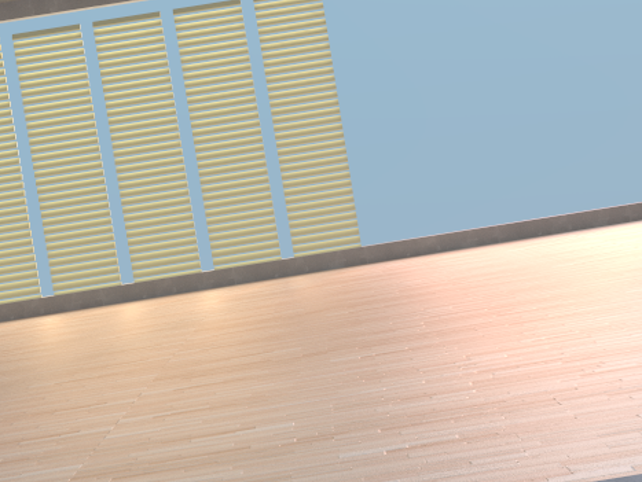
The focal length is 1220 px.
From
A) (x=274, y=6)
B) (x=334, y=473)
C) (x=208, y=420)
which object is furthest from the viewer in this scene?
(x=274, y=6)

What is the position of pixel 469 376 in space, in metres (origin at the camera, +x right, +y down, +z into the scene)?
(0.47, 0.43, 3.85)

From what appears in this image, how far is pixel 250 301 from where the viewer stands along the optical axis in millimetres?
7872

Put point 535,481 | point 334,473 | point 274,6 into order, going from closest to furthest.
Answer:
point 535,481 → point 334,473 → point 274,6

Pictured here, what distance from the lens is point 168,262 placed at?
9.63m

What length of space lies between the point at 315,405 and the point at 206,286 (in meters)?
5.91

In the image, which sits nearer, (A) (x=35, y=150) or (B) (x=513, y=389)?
(B) (x=513, y=389)

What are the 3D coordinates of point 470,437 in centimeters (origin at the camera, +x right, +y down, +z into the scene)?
(37, 48, 301)

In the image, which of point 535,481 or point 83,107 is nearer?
point 535,481

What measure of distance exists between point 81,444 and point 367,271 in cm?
522

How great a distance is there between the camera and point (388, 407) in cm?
357

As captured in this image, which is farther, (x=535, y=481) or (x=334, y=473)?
(x=334, y=473)

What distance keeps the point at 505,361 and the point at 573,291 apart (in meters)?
1.72

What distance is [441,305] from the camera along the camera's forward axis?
5932mm

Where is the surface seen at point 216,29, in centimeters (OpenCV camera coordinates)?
(-82, -167, 956)

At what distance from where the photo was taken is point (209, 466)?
3158mm

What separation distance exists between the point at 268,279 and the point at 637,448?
7051 mm

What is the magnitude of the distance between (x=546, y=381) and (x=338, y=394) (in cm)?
69

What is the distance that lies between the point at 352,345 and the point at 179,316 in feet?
9.11

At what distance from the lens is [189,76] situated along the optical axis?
9.57 meters

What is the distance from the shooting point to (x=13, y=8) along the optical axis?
9.51m

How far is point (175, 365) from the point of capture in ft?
17.3

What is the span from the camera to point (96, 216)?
31.5 feet
